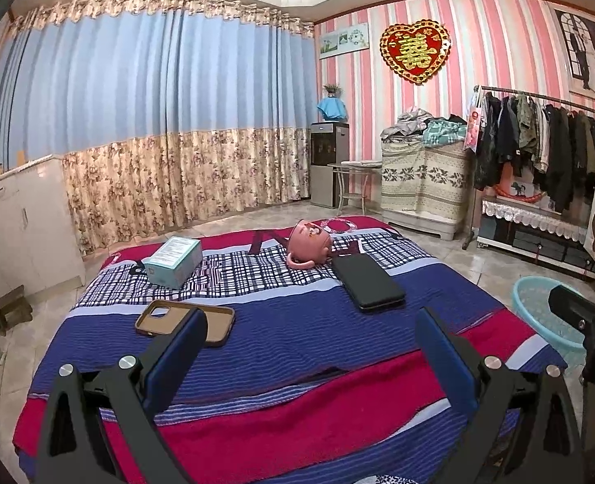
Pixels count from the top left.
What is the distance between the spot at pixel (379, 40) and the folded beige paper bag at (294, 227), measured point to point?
can't see any folded beige paper bag
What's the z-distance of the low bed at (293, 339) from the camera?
30cm
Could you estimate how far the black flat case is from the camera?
40cm
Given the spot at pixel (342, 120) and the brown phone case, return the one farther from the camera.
the spot at pixel (342, 120)
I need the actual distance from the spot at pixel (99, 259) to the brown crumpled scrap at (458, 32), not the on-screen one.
not in this picture
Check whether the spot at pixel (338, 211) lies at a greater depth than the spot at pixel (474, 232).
yes
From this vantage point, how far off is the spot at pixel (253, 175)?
277cm
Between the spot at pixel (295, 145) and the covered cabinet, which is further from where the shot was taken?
the spot at pixel (295, 145)
